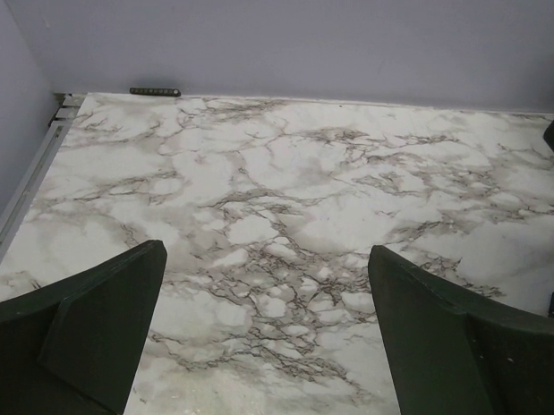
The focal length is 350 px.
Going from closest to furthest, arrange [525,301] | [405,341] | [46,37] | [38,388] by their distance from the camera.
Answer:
[38,388] < [405,341] < [525,301] < [46,37]

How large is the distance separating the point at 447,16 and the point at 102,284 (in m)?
0.555

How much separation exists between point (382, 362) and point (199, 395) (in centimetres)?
17.4

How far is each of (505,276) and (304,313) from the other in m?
0.239

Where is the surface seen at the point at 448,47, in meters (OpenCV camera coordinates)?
(0.254, -0.236, 0.515)

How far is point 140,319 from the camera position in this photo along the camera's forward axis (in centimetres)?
12.4

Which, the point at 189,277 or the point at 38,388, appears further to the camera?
the point at 189,277

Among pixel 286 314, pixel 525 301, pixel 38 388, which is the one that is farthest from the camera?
pixel 525 301

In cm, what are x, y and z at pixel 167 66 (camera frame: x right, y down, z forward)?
(-16.7, -21.6, 53.6)

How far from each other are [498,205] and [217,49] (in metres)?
0.450

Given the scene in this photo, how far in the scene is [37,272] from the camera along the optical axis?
0.366 metres

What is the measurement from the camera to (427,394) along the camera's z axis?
8.9 centimetres

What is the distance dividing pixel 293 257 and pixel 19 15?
488 mm

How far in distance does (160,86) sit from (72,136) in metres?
0.155

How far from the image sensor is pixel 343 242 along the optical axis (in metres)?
0.413

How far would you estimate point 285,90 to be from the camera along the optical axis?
0.572m

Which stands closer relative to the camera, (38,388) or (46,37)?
(38,388)

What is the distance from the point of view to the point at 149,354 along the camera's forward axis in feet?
1.064

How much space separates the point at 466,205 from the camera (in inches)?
18.14

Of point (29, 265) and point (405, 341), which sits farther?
point (29, 265)

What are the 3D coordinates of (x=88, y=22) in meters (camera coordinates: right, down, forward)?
(-0.261, -0.255, 0.481)

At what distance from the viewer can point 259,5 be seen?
46.6 cm

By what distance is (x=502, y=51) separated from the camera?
520 millimetres
